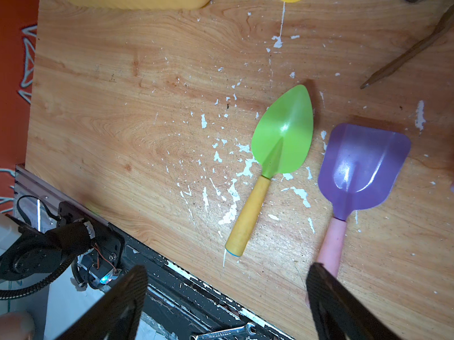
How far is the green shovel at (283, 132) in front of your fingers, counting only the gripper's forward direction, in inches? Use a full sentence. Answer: The approach depth from the fingertips to the green shovel at (283, 132) is about 7.0 in.
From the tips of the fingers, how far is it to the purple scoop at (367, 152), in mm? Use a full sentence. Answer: Right now, the purple scoop at (367, 152) is 199 mm from the gripper tips.
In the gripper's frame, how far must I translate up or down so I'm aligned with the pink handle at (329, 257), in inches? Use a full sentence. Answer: In the tool frame, the vertical correction needed to align with the pink handle at (329, 257) is 3.9 in down.
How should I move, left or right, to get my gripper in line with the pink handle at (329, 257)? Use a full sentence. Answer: With respect to the fingers, the pink handle at (329, 257) is located on the right.
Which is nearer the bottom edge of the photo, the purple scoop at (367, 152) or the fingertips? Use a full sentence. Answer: The fingertips are closer to the bottom edge than the purple scoop at (367, 152).
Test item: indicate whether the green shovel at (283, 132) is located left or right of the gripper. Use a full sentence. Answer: To center on the green shovel at (283, 132), the arm must translate right.
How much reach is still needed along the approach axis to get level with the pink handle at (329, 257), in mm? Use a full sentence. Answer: The gripper's remaining advance to be level with the pink handle at (329, 257) is 90 mm.
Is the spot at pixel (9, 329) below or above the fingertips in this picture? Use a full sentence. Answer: In the picture, the spot at pixel (9, 329) is below the fingertips.
